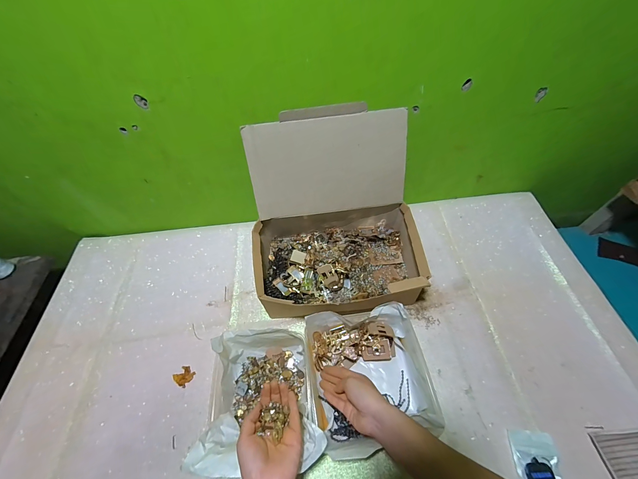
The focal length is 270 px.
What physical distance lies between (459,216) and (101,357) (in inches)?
34.12

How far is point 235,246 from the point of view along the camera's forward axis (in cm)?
67.6

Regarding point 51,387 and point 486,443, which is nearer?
point 486,443

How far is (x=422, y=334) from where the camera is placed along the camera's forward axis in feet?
1.752

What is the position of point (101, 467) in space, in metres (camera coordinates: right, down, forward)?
(-0.364, 0.381, 0.449)

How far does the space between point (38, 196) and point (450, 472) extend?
2.921ft

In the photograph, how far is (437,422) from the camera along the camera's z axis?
37.8 cm

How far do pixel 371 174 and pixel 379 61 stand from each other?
0.635 feet

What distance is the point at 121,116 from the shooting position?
465 mm

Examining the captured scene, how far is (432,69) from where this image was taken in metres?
0.453

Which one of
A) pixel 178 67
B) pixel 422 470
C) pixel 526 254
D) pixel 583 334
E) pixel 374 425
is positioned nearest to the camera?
pixel 422 470

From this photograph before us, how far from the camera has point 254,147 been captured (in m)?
0.515

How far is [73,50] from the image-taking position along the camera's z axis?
38.7cm

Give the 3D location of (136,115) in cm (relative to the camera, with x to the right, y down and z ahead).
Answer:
(-31.7, -21.5, 46.6)

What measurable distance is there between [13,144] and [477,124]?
2.907 ft

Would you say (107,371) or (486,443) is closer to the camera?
(486,443)

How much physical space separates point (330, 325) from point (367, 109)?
0.406 m

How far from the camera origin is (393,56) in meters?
0.434

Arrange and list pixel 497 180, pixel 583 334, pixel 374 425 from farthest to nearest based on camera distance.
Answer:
pixel 497 180 → pixel 583 334 → pixel 374 425

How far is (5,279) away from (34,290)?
0.237ft

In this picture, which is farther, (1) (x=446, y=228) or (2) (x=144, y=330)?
(1) (x=446, y=228)

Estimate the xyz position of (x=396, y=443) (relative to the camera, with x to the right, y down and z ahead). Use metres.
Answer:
(0.099, 0.261, 0.344)

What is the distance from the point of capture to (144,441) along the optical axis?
464mm
